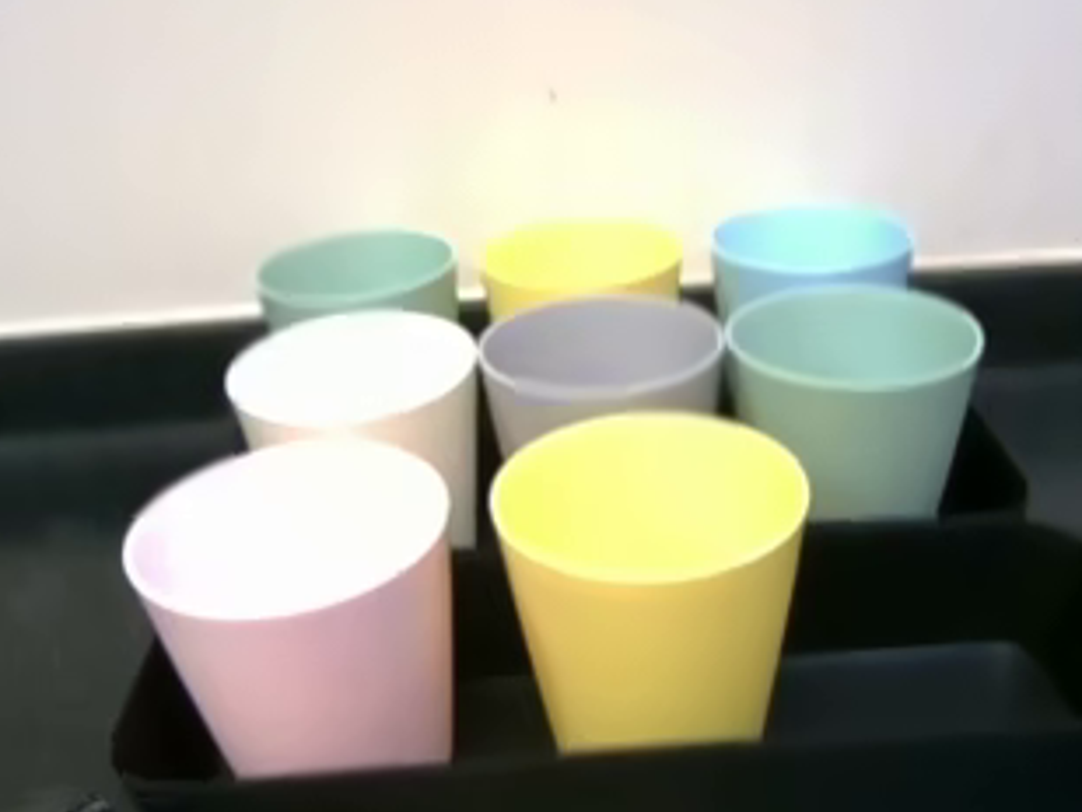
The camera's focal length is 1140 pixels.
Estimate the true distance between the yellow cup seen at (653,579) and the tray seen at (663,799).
2.5 inches.
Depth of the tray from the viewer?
10.9 inches.
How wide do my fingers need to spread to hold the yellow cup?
2.6 inches.
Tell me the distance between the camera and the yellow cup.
9.8 inches.
